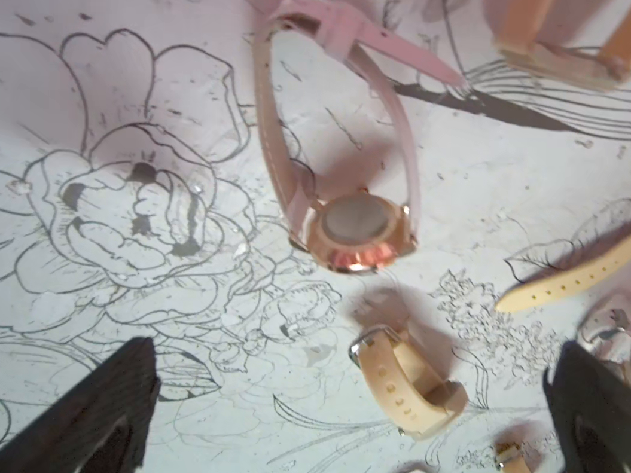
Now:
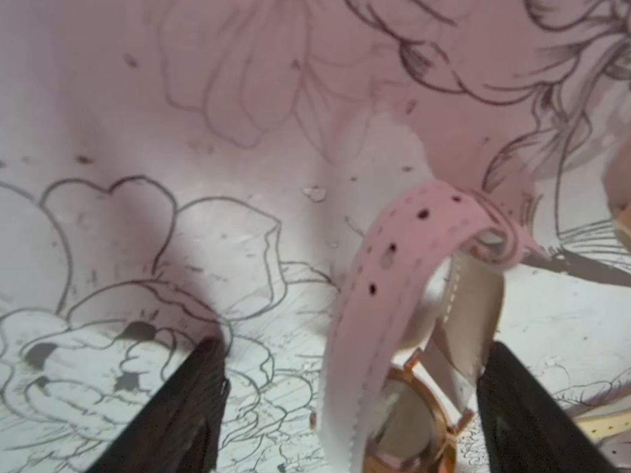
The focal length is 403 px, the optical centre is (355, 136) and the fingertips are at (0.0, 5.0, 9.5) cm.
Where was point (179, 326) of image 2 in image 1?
[173, 168]
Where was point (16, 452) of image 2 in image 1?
[65, 296]
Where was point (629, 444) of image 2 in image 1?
[609, 311]
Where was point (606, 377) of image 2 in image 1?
[564, 235]
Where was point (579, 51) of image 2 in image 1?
out of view
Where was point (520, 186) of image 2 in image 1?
[415, 27]
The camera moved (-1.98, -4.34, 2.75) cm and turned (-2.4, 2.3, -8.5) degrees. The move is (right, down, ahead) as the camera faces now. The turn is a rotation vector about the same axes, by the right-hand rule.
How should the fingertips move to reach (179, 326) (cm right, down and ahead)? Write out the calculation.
Same point in image 1: (173, 168)
Lens distortion: small
Without the rotation = (173, 168) rotated by (2.4, -2.3, 8.5) degrees = (152, 123)
Disparity in y = 123 - 326 = -203 px
Pixels from centre = 123 - 136 = -13 px
Depth = (focal length · move down - pixels from centre · move ahead) / disparity = (403 · (-4.34) - (-13) · 2.75) / (-203) = (-1749.02 - (-35.75)) / (-203) = -1713.27 / (-203) = 8.4 cm
Right of the camera ≈ -3.7 cm
Down from the camera ≈ 3.7 cm
Offset = (right, down, depth) - fingertips = (-3.7, 3.7, 8.4) - (0.0, 5.0, 9.5) = (-3.7, -1.3, -1.1) cm
Between the fingers? maybe
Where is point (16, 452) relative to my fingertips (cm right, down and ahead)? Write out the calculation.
Same point in image 1: (65, 296)
Lens distortion: small
Without the rotation = (65, 296) rotated by (2.4, -2.3, 8.5) degrees = (24, 235)
Disparity in y = 235 - 452 = -217 px
Pixels from centre = 235 - 136 = 99 px
Depth = (focal length · move down - pixels from centre · move ahead) / disparity = (403 · (-4.34) - 99 · 2.75) / (-217) = (-1749.02 - 272.25) / (-217) = -2021.27 / (-217) = 9.3 cm
Right of the camera ≈ -7.8 cm
Down from the camera ≈ 6.9 cm
Offset = (right, down, depth) - fingertips = (-7.8, 6.9, 9.3) - (0.0, 5.0, 9.5) = (-7.8, 1.9, -0.2) cm
Between the fingers? no
